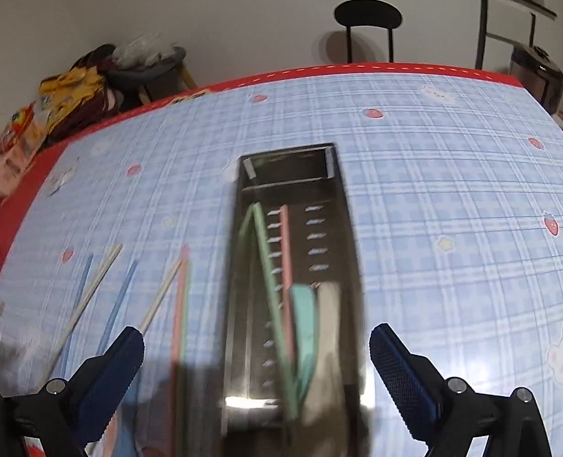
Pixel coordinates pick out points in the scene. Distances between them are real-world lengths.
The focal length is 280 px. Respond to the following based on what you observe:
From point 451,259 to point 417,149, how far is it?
14.5cm

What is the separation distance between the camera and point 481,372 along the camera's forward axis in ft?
0.516

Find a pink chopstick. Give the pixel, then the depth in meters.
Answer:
[287,263], 0.242 meters

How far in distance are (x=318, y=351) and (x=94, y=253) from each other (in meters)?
0.296

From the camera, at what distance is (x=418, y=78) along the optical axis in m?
0.397

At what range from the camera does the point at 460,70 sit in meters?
0.408

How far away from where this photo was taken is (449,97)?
0.355 meters

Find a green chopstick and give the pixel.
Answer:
(272,304)

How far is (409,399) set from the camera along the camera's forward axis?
0.070m

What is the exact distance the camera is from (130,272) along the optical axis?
0.269 metres

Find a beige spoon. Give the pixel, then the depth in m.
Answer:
[321, 399], 0.158 m

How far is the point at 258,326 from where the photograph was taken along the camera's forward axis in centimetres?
21.6

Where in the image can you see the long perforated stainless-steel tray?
(341, 235)

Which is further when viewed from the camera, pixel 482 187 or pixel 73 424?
pixel 482 187

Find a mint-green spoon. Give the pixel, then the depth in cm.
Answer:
[304,335], 18.6 cm

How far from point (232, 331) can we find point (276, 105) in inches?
13.30

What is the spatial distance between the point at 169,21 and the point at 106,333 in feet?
4.035

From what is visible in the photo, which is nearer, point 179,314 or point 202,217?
point 179,314

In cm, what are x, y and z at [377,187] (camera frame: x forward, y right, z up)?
(27.6, 10.0, 4.3)

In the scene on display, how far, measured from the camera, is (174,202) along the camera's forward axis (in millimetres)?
317

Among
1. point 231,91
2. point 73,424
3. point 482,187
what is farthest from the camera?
point 231,91

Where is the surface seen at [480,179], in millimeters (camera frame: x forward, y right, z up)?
(259, 228, 59)
